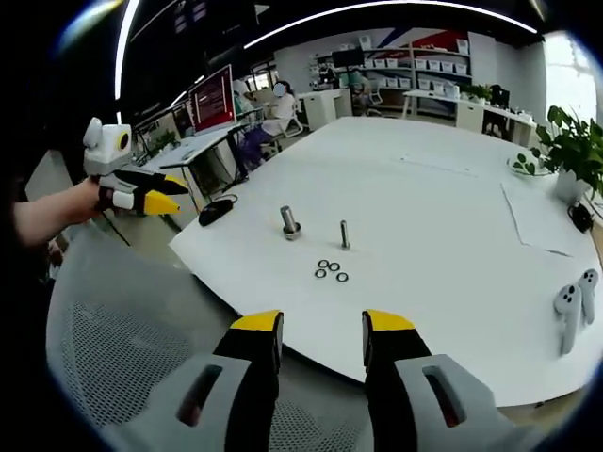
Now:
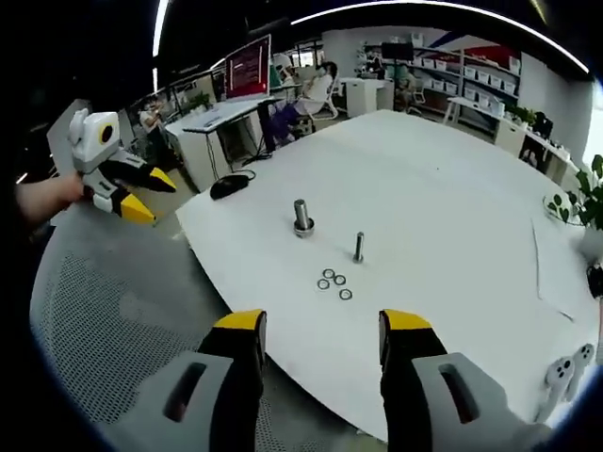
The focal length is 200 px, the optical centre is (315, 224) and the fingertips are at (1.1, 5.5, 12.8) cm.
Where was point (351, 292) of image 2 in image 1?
[346, 275]
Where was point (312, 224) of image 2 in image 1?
[299, 227]
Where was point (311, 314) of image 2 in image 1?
[315, 301]
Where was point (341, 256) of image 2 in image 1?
[331, 247]
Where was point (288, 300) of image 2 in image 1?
[292, 294]
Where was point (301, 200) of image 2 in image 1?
[285, 206]
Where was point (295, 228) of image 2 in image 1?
[284, 233]
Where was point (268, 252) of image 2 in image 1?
[264, 259]
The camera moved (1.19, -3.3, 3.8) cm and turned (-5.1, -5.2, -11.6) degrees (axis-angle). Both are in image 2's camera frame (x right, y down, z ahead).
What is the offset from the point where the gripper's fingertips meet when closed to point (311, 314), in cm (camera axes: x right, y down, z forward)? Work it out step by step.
In image 1: (315, 301)
Lens distortion: too large to triangulate
Estimated depth ≈ 24.9 cm
Right of the camera ≈ -0.6 cm
Down from the camera ≈ 12.1 cm
From the fingertips = (right, down, depth) − fingertips = (-0.6, 12.1, 24.9) − (1.1, 5.5, 12.8) = (-1.7, 6.6, 12.1) cm
If I closed now, would that point be between the fingertips? no
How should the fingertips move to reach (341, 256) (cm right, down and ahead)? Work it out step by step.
In image 1: (331, 247)
Lens distortion: small
With the camera's turn undone = (331, 247) rotated by (5.1, 5.2, 11.6) degrees = (346, 234)
Shift in y = 234 − 256 = -22 px
Pixels from centre = 234 − 224 = 10 px
Depth = (focal length × move down − pixels from centre × move ahead) ÷ shift = (200 × (-3.3) − 10 × 3.8) ÷ (-22) = (-660 − 38) ÷ (-22) = -698 ÷ (-22) = 31.7 cm
Right of the camera = (x − centre x) × depth ÷ focal length = (341 − 315) × 31.7 ÷ 200 = 4.1 cm
Down from the camera = (y − centre y) × depth ÷ focal length = (256 − 224) × 31.7 ÷ 200 = 5.1 cm
From the fingertips = (right, down, depth) − fingertips = (4.1, 5.1, 31.7) − (1.1, 5.5, 12.8) = (3.0, -0.4, 18.9) cm
If I closed now, would that point be between the fingertips? no
